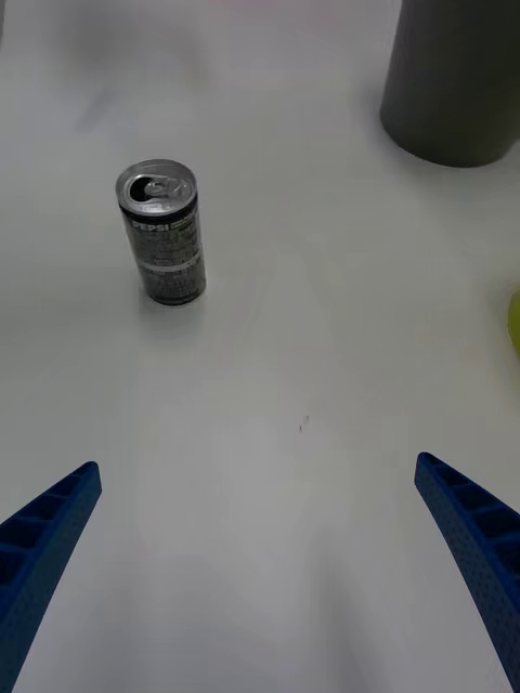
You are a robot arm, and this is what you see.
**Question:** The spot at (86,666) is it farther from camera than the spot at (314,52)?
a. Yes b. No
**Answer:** b.

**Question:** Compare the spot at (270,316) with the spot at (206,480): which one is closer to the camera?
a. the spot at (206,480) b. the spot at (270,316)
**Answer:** a.

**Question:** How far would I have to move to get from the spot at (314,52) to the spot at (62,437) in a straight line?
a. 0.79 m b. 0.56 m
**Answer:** b.

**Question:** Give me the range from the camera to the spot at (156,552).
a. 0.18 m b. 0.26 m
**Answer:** b.

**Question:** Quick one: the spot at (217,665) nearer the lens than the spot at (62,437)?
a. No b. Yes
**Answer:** b.

